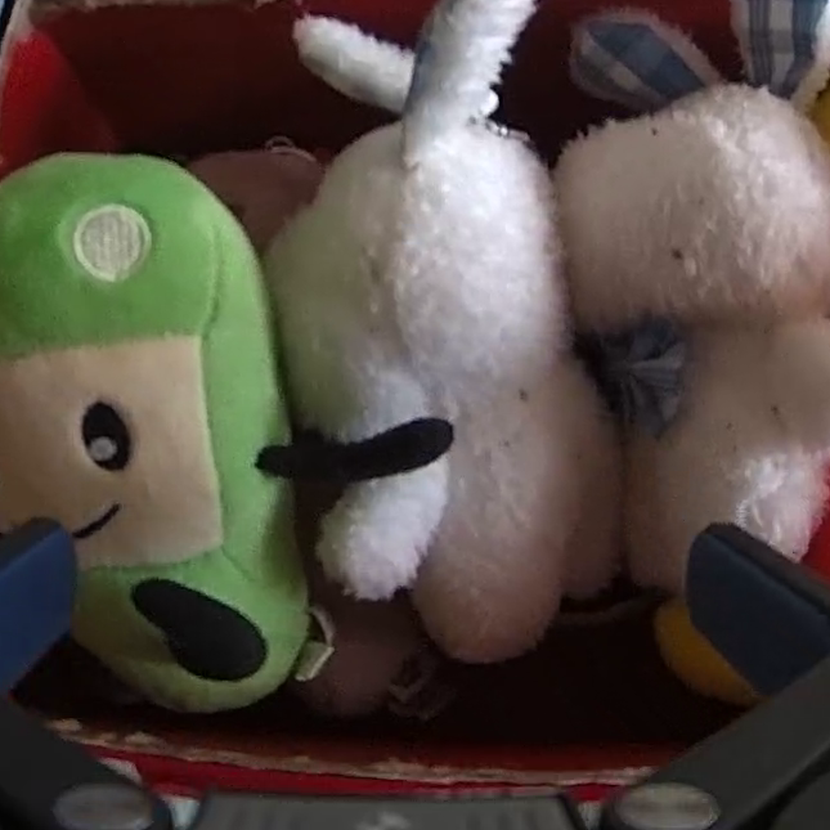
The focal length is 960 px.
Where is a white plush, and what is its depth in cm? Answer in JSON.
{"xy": [421, 292], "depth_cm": 18.4}
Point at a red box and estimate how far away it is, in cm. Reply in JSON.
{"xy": [178, 66], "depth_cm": 26.8}
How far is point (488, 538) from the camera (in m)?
0.201
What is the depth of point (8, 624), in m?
0.110
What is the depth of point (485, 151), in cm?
19.8
